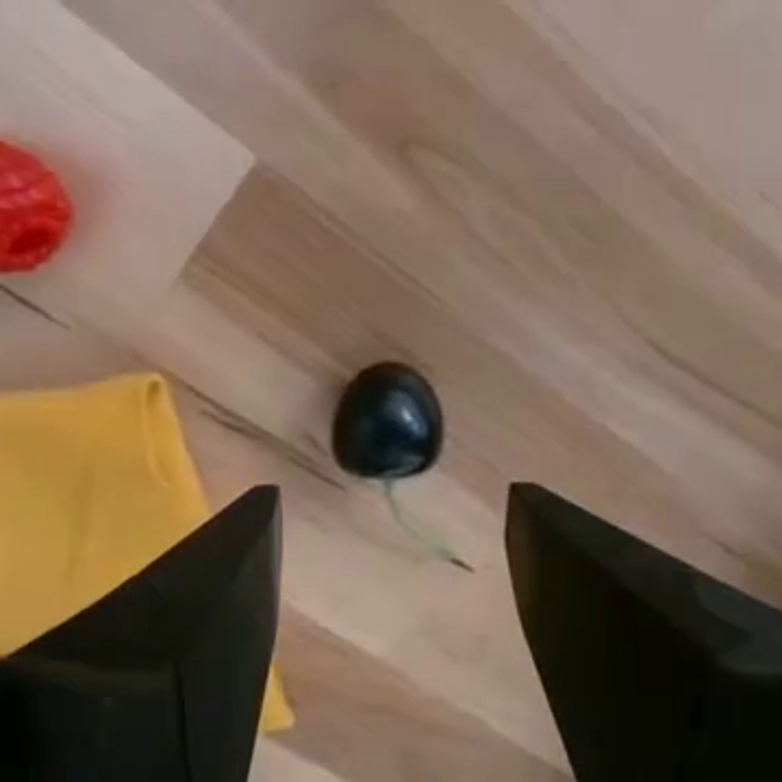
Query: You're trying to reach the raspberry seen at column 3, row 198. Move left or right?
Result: Left
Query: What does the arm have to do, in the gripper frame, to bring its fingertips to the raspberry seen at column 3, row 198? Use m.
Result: Left by 0.072 metres / up by 0.044 metres / forward by 0.037 metres
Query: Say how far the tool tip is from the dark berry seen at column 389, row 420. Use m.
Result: 0.042 metres
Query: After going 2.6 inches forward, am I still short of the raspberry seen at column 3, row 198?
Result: No
